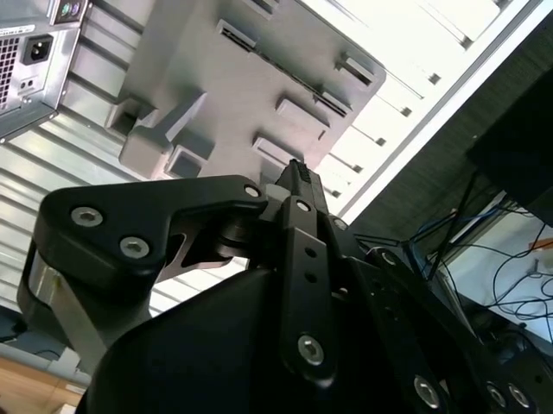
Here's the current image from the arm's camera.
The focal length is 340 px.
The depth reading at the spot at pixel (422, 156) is 1.27 m.
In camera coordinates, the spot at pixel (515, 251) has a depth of 1.31 m.
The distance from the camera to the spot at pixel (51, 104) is 0.35 m.
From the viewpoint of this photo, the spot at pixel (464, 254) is 1.32 m away.
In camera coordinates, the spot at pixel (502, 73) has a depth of 1.10 m.
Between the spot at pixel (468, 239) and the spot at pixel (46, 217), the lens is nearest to the spot at pixel (46, 217).
